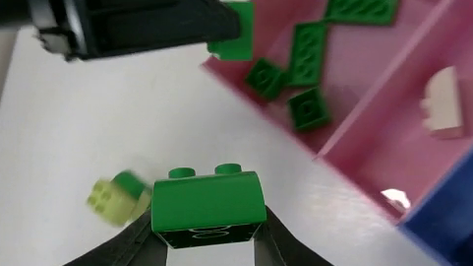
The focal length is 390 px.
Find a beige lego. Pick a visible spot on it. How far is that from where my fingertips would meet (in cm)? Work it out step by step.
Where the fingertips would meet: at (210, 214), depth ~ 14.9 cm
Beige lego: at (441, 102), depth ~ 28.8 cm
Forward = object depth - fingertip depth = 28.8 - 14.9 = 13.9 cm
Right of the fingertips ~ 16.7 cm
Down from the fingertips ~ -6.5 cm
Total distance = sqrt(forward**2 + right**2 + down**2) = sqrt(13.9**2 + 16.7**2 + (-6.5)**2) = 22.7 cm
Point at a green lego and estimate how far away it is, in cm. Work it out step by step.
Location: (199, 211)
Edges: (152, 212), (262, 199)
Apparent span = sqrt((262 - 152)**2 + (212 - 199)**2) = 111 px
True span ~ 3.4 cm
Depth = focal length * true span / apparent span = 390 * 3.4 / 111 = 11.9 cm
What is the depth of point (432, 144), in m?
0.316
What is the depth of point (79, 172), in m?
0.548
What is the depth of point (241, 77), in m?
0.397
